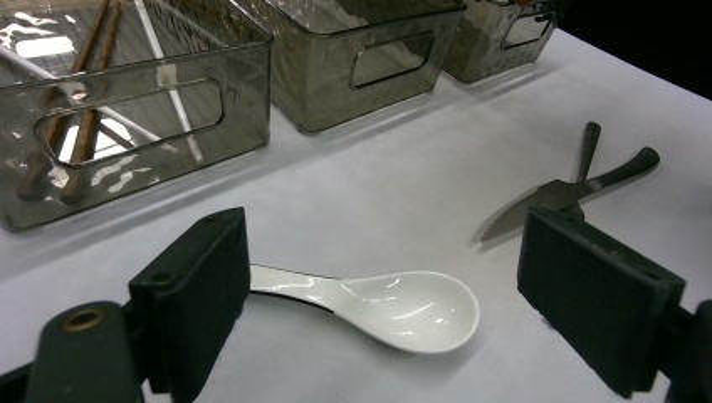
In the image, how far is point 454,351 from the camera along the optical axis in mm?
180

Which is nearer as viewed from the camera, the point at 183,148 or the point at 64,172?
the point at 64,172

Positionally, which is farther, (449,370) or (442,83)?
(442,83)

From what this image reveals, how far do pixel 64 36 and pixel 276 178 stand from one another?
0.233 m

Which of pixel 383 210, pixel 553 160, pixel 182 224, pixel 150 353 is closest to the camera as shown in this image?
pixel 150 353

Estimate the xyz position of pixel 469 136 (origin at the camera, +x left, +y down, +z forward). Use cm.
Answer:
(-9.5, -5.5, 30.4)

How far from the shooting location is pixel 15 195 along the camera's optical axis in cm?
16.6

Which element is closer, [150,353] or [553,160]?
[150,353]

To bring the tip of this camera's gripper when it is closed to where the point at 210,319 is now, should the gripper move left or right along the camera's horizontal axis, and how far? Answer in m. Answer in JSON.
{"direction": "left", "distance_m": 0.039}

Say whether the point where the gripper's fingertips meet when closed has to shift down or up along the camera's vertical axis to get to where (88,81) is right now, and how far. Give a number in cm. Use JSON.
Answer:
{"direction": "up", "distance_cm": 5.9}

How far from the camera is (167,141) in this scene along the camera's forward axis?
0.650 ft

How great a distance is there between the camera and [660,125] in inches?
14.85

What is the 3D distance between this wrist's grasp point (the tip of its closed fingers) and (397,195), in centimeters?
13.3

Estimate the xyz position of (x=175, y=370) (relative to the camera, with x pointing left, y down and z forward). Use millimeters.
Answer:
(32, 30, 65)

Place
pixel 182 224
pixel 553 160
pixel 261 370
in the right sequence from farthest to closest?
pixel 553 160, pixel 182 224, pixel 261 370

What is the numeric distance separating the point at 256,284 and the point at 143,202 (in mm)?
88

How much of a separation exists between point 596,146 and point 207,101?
33.4cm

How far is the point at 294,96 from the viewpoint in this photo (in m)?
0.254

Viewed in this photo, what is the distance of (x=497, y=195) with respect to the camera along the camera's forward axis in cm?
26.2

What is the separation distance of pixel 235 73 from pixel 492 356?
0.200 metres

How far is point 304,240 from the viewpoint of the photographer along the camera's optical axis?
0.208 m

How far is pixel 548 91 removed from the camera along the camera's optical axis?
1.259ft

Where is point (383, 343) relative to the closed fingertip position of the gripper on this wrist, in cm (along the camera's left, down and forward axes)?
(-0.4, 6.1, 6.3)

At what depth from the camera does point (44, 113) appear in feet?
0.497

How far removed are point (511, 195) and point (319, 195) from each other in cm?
13.9

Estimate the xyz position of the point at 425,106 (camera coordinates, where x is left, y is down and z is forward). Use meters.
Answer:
(-0.062, -0.085, 0.322)

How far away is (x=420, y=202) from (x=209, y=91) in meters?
0.181
